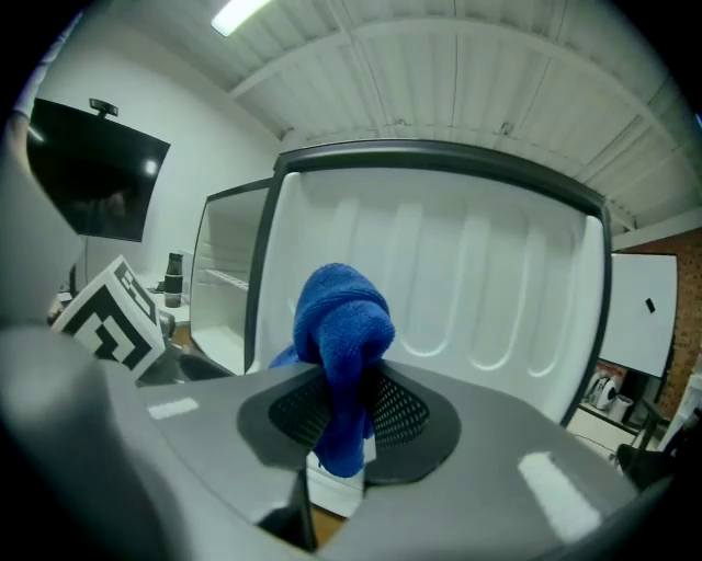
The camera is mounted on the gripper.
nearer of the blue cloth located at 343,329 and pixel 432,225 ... blue cloth located at 343,329
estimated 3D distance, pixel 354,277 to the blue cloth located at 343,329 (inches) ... 1.2
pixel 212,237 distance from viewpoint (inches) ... 16.0
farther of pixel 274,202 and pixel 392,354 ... pixel 274,202
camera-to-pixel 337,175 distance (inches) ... 6.3
